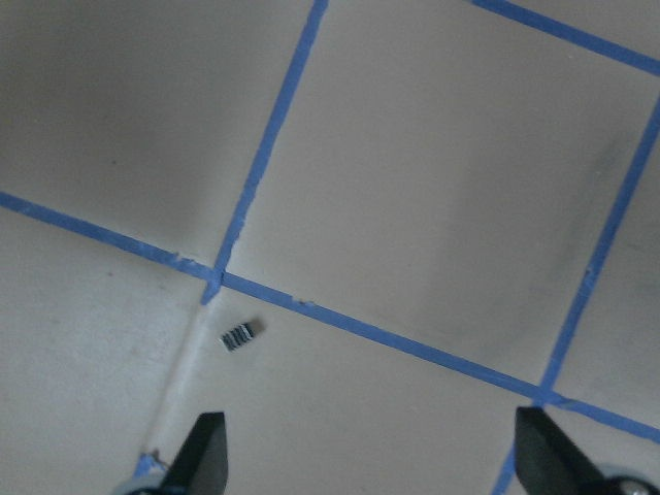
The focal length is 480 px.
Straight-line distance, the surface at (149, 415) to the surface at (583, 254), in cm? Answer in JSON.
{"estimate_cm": 32.6}

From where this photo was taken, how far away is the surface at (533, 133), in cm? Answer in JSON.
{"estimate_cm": 32.8}

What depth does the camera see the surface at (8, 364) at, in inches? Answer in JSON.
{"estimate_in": 13.3}

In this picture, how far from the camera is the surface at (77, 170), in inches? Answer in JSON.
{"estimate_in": 13.0}

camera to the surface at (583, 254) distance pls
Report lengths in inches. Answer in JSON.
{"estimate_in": 13.1}

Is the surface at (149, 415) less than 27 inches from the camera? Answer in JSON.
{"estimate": true}

